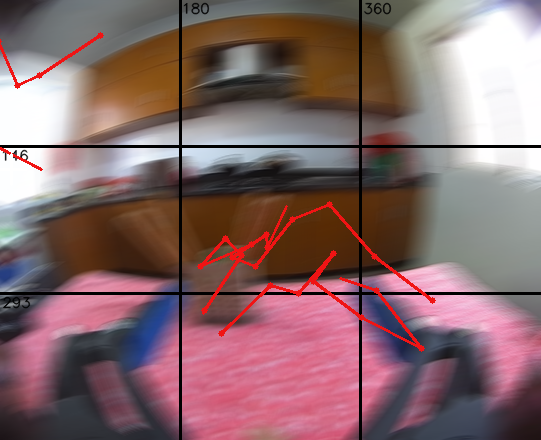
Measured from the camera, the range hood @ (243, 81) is 1.4m away.
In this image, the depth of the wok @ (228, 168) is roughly 1.6m.
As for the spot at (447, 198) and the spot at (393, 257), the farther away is the spot at (393, 257).
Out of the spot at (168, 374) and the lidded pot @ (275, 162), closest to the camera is the spot at (168, 374).
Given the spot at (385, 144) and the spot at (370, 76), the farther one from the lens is the spot at (385, 144).
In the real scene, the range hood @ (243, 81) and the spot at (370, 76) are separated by 1.2m, point to point.
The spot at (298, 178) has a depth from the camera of 1.9m.
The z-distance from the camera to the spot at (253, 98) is 1.8m.
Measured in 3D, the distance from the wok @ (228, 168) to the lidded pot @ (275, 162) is 0.4m.
